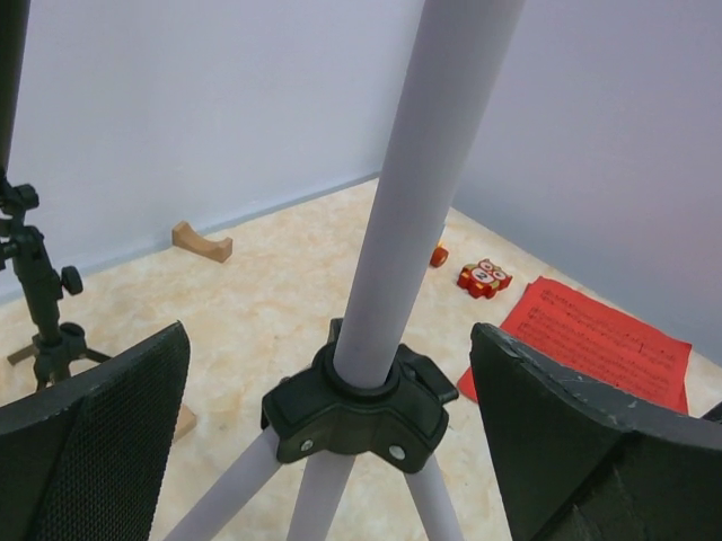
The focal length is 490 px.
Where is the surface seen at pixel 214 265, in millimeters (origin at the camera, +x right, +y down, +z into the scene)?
(-187, -6, 611)

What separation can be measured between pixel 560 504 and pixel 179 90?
58.4 centimetres

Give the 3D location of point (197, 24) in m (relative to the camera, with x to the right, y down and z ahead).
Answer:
(-0.183, -0.276, 0.531)

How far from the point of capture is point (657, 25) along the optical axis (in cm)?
63.0

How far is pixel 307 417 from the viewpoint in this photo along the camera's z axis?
15.3 cm

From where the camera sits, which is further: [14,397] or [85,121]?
[85,121]

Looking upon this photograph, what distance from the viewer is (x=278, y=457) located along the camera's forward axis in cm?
15.7

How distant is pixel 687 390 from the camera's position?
0.610 metres

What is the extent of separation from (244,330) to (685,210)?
0.605 m

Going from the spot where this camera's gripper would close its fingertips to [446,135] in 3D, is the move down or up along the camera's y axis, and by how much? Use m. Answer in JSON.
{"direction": "up", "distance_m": 0.050}

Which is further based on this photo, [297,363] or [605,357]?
[605,357]

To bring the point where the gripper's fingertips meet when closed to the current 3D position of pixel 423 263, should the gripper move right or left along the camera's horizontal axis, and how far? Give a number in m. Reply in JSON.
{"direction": "right", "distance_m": 0.027}

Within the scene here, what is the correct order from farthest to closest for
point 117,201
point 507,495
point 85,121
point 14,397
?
point 117,201 → point 85,121 → point 14,397 → point 507,495

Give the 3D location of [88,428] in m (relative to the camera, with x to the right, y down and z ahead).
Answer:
(-0.048, 0.028, 0.082)

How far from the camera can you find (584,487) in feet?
0.280

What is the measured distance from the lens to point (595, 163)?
0.738 m

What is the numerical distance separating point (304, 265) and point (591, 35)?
0.502 m

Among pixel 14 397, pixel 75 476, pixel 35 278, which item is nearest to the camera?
pixel 75 476

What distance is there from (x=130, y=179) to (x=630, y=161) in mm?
671

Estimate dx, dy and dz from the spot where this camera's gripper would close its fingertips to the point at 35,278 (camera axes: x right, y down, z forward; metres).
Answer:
(-0.211, -0.014, 0.165)

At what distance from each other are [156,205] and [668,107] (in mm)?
675

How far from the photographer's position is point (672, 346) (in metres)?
0.663

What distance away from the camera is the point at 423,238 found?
0.417 ft

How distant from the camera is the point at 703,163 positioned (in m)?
0.651

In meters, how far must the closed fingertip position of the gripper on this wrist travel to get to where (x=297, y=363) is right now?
0.382

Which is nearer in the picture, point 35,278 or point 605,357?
point 35,278

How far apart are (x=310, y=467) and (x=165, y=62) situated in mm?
496
